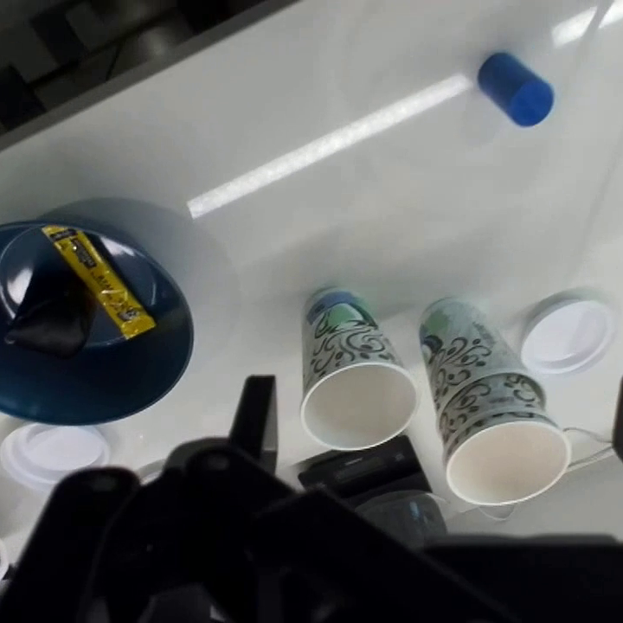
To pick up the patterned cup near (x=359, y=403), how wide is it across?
0.074 meters
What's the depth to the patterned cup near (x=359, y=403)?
0.463 meters
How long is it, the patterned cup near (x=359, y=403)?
0.118 meters
